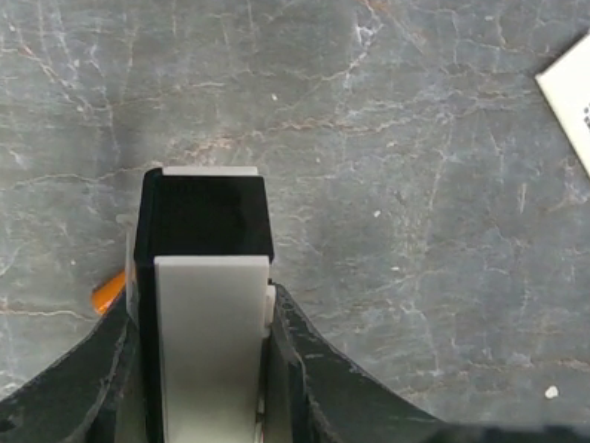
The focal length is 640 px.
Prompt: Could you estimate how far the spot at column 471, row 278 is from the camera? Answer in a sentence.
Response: From the lens, the spot at column 471, row 278 is about 282 millimeters away.

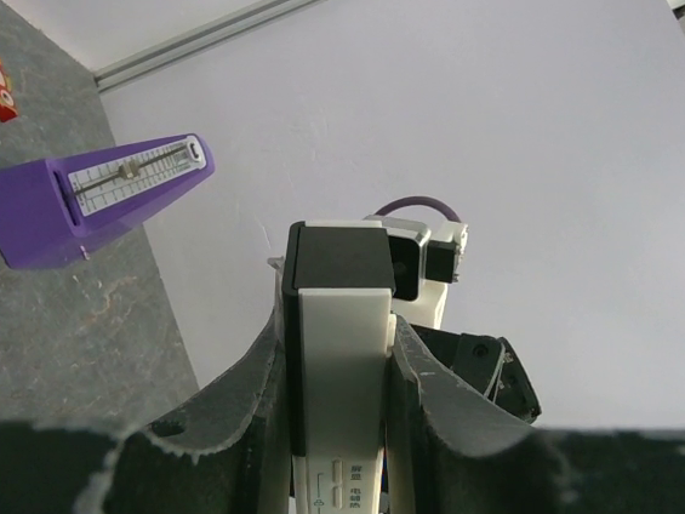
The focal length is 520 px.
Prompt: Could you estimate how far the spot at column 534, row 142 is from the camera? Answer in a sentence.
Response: From the lens, the spot at column 534, row 142 is about 853 millimeters away.

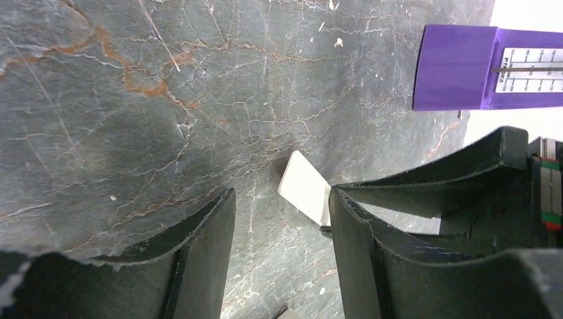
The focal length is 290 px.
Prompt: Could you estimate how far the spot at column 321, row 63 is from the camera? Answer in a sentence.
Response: From the lens, the spot at column 321, row 63 is about 188 millimeters away.

